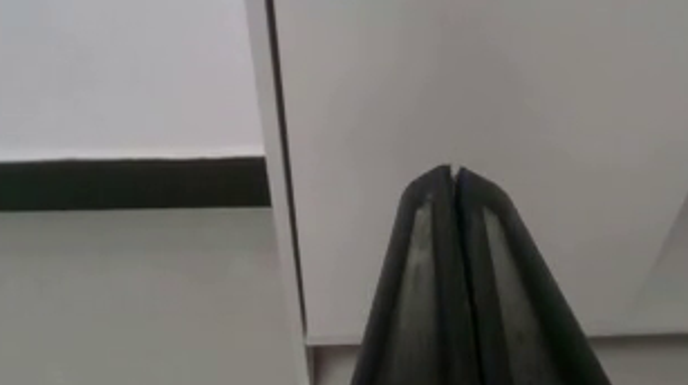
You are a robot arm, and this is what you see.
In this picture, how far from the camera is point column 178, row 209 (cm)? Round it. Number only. 59
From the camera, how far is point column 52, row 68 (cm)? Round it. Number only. 51
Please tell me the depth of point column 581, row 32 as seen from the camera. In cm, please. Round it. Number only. 26
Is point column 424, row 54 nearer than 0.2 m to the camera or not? No.
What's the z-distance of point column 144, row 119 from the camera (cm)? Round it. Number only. 54
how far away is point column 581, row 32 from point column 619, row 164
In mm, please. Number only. 75
